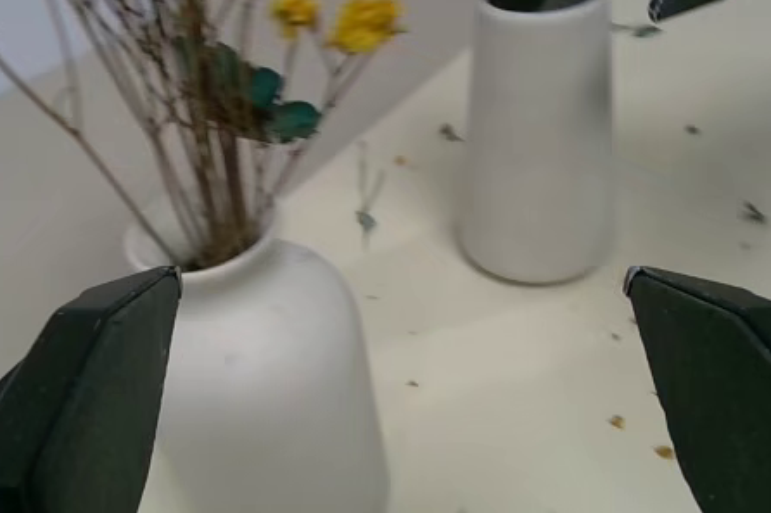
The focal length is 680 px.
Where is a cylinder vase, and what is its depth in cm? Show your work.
Pixel: (538, 132)
Edges: (468, 126), (611, 132)
Size in pixels = sqrt((611 - 468)**2 + (132 - 126)**2) = 143 px
True size ~ 6.4 cm
Distance = focal length * true size / size in pixels = 680 * 6.4 / 143 = 30.4 cm
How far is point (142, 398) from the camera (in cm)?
8.4
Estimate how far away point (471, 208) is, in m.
0.339
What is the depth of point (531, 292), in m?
0.339
